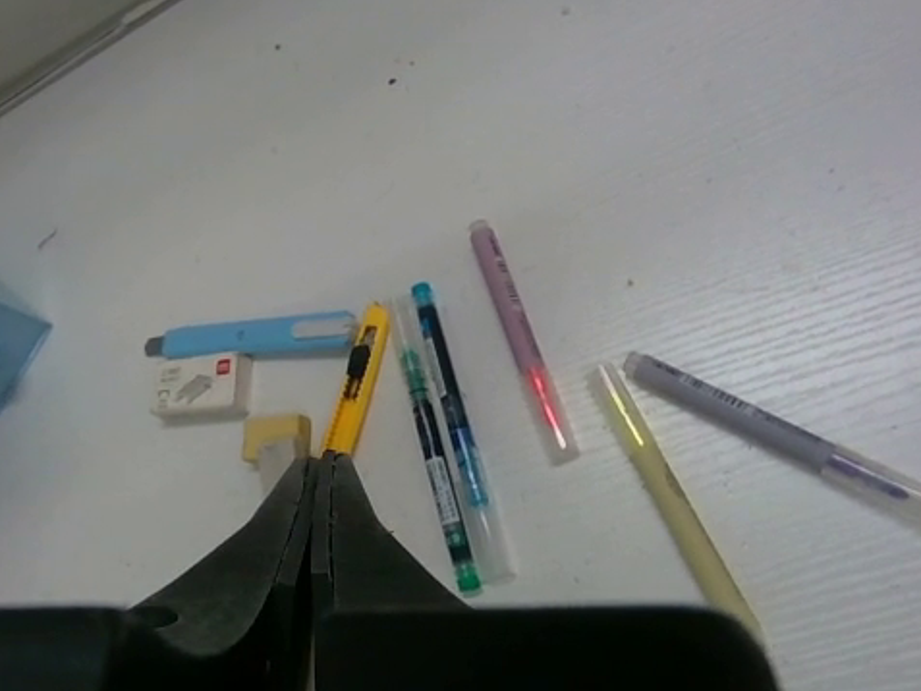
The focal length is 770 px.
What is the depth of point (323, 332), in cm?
38.1
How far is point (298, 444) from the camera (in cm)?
37.0
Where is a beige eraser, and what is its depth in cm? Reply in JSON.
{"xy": [294, 425], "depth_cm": 37.3}
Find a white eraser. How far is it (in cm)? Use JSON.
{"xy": [195, 386], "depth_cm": 40.4}
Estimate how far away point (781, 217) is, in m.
0.308
